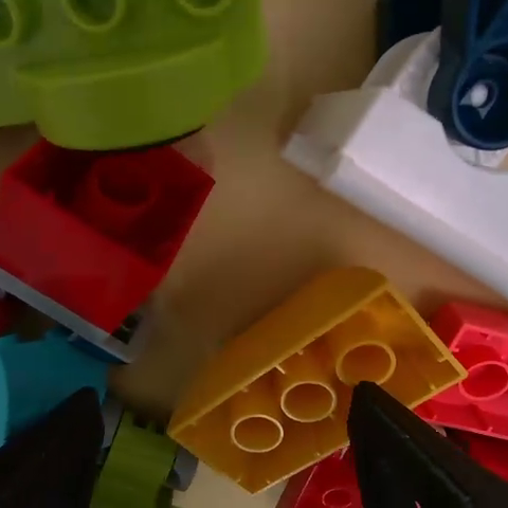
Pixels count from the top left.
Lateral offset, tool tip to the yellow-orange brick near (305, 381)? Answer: Should be 1.8 centimeters to the right.
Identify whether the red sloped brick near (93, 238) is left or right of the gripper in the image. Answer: Left, no doubt.
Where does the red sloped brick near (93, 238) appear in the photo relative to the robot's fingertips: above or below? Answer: The red sloped brick near (93, 238) appears above the robot's fingertips in the photo.
